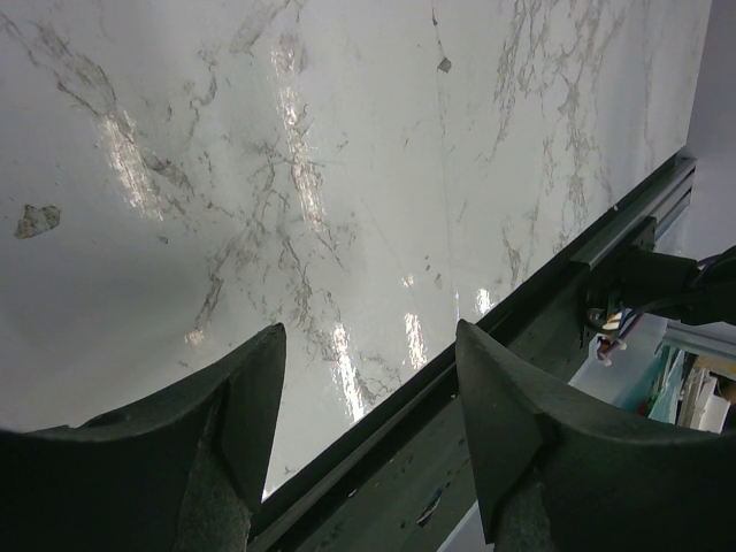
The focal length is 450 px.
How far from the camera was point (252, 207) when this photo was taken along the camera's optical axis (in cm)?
15.6

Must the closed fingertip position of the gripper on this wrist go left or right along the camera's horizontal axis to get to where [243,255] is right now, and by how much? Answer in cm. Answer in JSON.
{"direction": "left", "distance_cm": 4.4}

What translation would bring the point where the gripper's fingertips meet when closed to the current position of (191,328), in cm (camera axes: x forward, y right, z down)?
(0.1, -5.9, -0.2)

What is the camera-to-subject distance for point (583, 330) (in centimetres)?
43.4

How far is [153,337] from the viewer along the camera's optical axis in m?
0.142

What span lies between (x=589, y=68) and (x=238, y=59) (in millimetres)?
279

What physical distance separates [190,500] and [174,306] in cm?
8.3

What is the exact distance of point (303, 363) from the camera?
0.191m

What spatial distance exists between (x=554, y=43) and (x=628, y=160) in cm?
20.5

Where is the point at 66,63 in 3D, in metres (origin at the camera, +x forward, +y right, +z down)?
(0.110, -0.076, -0.053)

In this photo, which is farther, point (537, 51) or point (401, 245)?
point (537, 51)

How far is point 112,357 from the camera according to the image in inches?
5.27

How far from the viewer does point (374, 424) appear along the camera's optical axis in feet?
0.812

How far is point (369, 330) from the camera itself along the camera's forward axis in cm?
21.6

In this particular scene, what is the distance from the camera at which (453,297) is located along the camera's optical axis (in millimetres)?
263

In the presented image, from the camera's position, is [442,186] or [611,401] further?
[611,401]

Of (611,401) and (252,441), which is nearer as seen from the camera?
(252,441)

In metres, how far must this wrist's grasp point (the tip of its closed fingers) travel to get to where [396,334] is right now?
0.084

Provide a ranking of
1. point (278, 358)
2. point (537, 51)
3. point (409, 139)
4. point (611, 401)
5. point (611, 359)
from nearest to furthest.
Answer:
point (278, 358) < point (409, 139) < point (537, 51) < point (611, 359) < point (611, 401)

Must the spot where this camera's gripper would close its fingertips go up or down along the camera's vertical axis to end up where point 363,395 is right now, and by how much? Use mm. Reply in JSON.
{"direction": "down", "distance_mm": 40}

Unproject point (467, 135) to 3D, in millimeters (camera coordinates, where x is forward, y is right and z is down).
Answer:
(234, 48, -74)

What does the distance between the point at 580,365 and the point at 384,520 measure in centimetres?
28.4

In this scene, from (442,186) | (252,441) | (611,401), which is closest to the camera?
(252,441)

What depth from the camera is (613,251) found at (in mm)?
446

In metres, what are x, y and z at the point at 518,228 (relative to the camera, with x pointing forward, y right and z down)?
(0.300, 0.096, -0.033)

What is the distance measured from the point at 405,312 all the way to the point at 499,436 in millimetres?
138

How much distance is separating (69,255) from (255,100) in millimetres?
73
